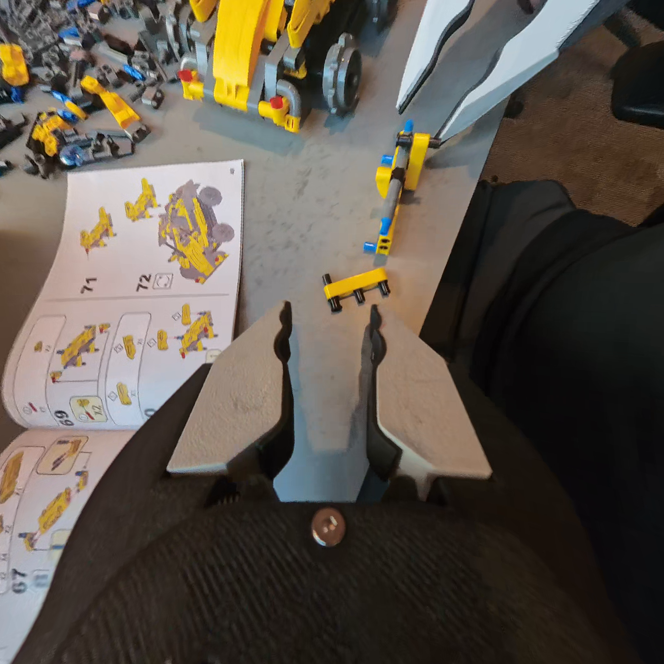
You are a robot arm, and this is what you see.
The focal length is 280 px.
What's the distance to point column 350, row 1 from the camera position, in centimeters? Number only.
19.1
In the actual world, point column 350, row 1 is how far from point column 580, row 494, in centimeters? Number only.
34.5
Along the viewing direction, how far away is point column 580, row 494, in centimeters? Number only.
15.7
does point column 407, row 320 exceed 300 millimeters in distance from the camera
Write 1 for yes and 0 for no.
0
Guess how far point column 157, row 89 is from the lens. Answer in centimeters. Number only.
20.8
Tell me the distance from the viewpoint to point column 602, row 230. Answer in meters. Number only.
0.251
